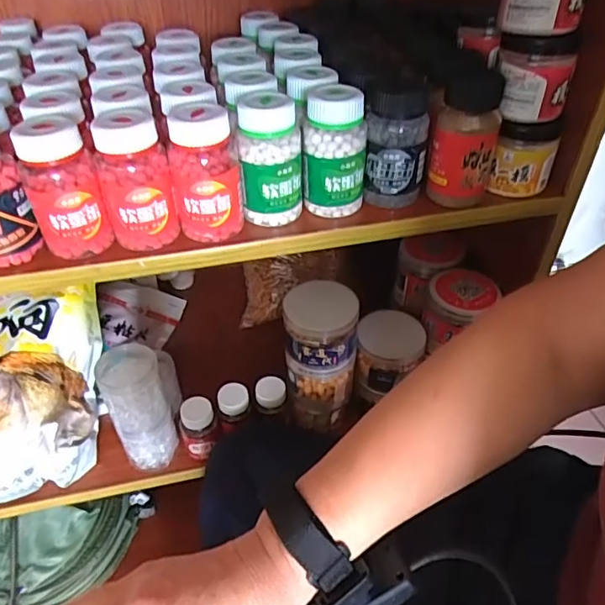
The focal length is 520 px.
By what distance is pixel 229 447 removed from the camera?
566 mm

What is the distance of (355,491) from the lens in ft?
0.96

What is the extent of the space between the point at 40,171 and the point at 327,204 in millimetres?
228

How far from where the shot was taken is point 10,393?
541 mm

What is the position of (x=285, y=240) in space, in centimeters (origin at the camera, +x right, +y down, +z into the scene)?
(-1.5, -5.2, 43.9)

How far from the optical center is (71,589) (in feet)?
2.41

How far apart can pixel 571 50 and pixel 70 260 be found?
438mm

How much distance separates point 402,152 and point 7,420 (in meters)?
0.48

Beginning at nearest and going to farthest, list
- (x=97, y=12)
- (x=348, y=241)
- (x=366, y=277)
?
(x=348, y=241)
(x=97, y=12)
(x=366, y=277)

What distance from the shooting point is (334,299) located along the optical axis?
56.3cm

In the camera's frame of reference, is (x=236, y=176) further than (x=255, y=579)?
Yes

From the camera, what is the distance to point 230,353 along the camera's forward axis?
2.627 feet

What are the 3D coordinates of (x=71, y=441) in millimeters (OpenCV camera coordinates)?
(-264, 159, 588)

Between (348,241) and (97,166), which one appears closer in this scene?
(97,166)

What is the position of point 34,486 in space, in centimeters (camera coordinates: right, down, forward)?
(-30.9, 21.3, 59.2)

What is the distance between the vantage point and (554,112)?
1.444 feet

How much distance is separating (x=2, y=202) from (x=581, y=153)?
476 millimetres

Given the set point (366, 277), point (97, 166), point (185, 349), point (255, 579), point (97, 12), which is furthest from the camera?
point (366, 277)

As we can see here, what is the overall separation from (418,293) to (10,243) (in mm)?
457

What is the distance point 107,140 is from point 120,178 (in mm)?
30

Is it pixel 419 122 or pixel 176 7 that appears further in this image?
pixel 176 7

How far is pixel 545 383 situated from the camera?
296 mm

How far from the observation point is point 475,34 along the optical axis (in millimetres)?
476
